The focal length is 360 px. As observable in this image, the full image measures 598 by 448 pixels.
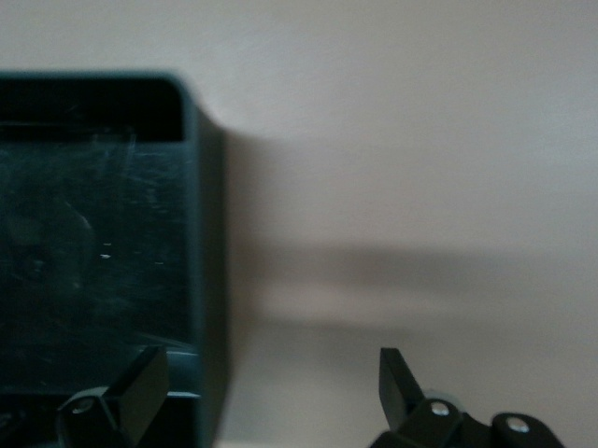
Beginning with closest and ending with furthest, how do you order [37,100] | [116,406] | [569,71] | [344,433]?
[116,406] → [37,100] → [569,71] → [344,433]

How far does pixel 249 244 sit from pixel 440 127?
0.167m

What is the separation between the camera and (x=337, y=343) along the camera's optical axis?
287 mm

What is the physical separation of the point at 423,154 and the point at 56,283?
302 millimetres

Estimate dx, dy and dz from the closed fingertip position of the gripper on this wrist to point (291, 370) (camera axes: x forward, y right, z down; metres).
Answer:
(0.127, 0.002, 0.057)

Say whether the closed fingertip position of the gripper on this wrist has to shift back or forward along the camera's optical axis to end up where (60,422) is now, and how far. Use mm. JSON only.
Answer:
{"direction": "back", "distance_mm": 63}

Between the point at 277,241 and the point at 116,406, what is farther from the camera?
the point at 277,241

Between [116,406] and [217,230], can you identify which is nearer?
[116,406]

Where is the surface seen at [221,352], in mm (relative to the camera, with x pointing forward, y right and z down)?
(268, -59, 94)

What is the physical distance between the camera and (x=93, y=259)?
281mm

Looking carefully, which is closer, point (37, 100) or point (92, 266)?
point (37, 100)

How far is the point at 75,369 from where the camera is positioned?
291mm

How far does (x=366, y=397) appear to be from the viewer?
0.959 ft

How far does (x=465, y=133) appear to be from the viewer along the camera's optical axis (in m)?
0.265

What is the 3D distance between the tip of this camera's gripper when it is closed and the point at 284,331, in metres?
0.126

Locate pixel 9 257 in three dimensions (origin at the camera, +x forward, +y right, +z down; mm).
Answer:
(283, -230, 25)

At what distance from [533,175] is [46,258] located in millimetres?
380

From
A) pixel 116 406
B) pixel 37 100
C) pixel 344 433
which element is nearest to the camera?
pixel 116 406

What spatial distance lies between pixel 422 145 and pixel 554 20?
0.409 feet

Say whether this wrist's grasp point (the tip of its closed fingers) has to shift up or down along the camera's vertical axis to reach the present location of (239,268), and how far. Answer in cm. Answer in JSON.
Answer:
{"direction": "up", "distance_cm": 2.6}

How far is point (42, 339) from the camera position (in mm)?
290

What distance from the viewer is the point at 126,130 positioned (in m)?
0.269

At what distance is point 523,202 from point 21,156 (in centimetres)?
38.3

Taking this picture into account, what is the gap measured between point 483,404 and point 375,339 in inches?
4.13

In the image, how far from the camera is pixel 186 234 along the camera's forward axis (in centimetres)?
27.7

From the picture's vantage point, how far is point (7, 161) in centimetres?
27.4

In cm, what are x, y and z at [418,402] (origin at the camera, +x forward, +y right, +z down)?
(11.2, 3.6, 5.5)
